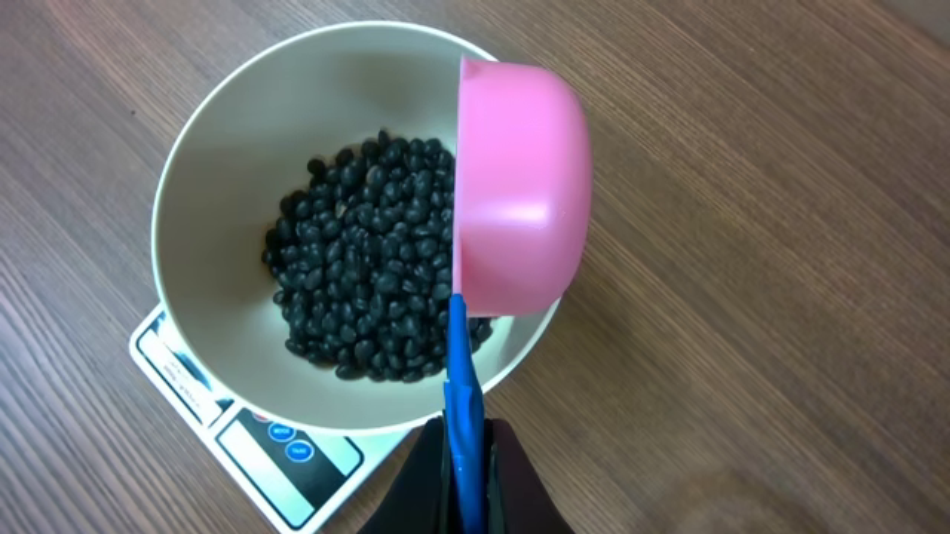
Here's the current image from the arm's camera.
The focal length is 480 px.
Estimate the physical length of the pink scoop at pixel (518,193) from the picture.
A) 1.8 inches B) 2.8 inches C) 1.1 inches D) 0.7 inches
B) 2.8 inches

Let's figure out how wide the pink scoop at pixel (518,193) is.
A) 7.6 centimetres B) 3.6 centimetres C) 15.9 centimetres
B) 3.6 centimetres

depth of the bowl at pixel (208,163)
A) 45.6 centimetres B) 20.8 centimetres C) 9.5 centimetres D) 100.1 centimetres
B) 20.8 centimetres

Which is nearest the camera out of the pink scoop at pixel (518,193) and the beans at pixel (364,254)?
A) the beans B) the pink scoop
B) the pink scoop

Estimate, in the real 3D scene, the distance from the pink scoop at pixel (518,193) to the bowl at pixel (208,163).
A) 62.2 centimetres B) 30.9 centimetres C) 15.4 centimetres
C) 15.4 centimetres

